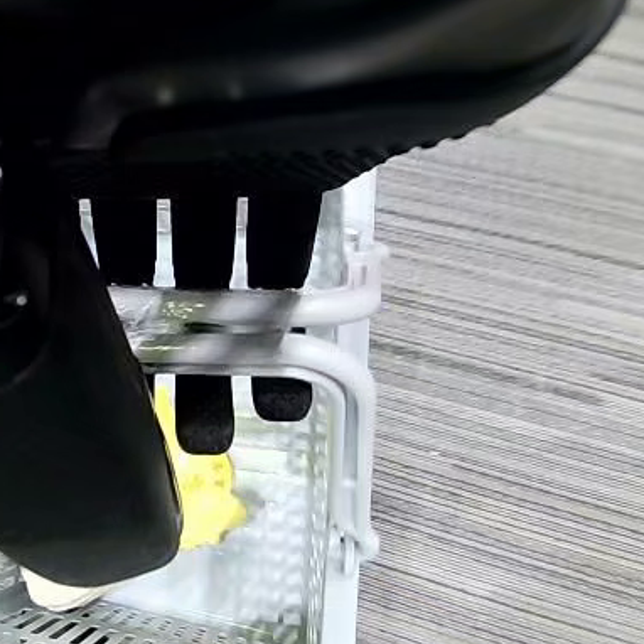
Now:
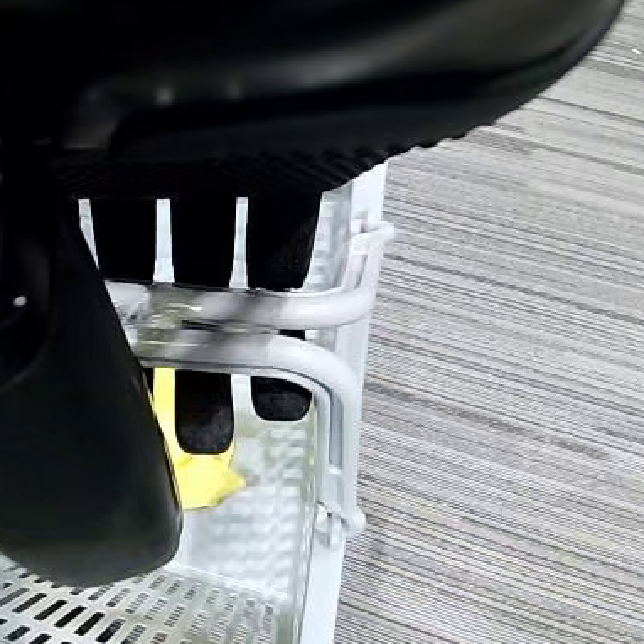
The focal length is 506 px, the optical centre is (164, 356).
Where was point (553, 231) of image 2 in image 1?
[551, 178]
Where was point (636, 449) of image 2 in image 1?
[632, 393]
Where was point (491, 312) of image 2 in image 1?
[486, 263]
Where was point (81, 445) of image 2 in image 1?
on the gripper
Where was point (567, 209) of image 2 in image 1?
[565, 156]
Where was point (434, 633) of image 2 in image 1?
[422, 576]
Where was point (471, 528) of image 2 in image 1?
[462, 475]
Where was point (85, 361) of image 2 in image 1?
on the gripper
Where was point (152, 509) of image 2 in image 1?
on the gripper
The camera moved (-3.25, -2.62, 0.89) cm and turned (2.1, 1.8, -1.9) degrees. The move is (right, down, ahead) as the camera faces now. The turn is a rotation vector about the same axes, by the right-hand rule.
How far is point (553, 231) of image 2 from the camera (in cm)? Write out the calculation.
In image 1: (551, 178)
Lens distortion: small
With the camera's turn undone = (551, 178) rotated by (-2.1, -1.8, 1.9) degrees = (527, 215)
Parallax in x = 527 - 553 = -26 px
Pixels from centre = 527 - 164 = 363 px
Depth = (focal length * move right - pixels from centre * move ahead) / parallax = (506 * (-3.25) - 363 * 0.89) / (-26) = (-1644.5 - 323.07) / (-26) = -1967.57 / (-26) = 75.7 cm
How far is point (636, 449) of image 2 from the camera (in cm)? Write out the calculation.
In image 1: (632, 393)
Lens distortion: small
With the camera's turn undone = (632, 393) rotated by (-2.1, -1.8, 1.9) degrees = (603, 425)
Parallax in x = 603 - 636 = -33 px
Pixels from centre = 603 - 164 = 439 px
Depth = (focal length * move right - pixels from centre * move ahead) / parallax = (506 * (-3.25) - 439 * 0.89) / (-33) = (-1644.5 - 390.71) / (-33) = -2035.21 / (-33) = 61.7 cm
